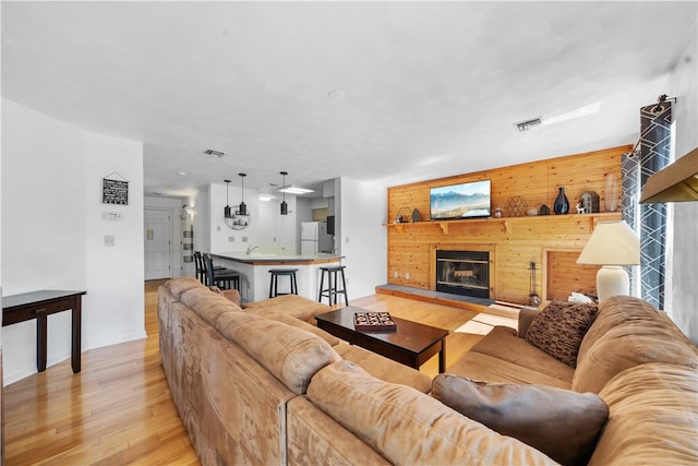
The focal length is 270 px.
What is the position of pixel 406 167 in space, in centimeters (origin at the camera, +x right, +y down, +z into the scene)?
(93, -107, 442)

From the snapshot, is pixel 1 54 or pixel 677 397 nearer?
pixel 677 397

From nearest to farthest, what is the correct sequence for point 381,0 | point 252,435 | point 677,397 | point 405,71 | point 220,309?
point 677,397, point 252,435, point 381,0, point 220,309, point 405,71

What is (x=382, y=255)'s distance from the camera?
20.2 ft

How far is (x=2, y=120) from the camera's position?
7.37 feet

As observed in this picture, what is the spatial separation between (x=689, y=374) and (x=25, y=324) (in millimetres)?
4270

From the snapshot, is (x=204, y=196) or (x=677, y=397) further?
(x=204, y=196)

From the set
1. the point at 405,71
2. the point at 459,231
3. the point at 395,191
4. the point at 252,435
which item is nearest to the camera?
the point at 252,435

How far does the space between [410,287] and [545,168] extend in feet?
10.4

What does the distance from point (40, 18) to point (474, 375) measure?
301 cm

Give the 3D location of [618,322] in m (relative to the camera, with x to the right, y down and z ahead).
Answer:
(1.39, 0.46, 1.40)

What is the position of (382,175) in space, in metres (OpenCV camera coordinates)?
(0.61, -1.06, 4.96)

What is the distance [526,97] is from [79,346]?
174 inches

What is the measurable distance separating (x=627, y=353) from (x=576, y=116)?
245 centimetres

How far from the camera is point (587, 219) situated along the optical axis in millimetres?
3824

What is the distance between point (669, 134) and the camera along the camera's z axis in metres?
1.88

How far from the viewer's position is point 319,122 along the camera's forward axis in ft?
8.80

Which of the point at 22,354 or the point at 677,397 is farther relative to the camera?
the point at 22,354

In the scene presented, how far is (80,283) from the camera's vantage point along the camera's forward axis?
290 centimetres

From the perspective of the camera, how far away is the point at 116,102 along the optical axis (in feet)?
7.37

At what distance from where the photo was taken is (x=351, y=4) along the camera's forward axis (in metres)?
1.33

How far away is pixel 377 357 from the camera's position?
5.52 ft

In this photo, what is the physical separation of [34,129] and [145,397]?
2604 millimetres
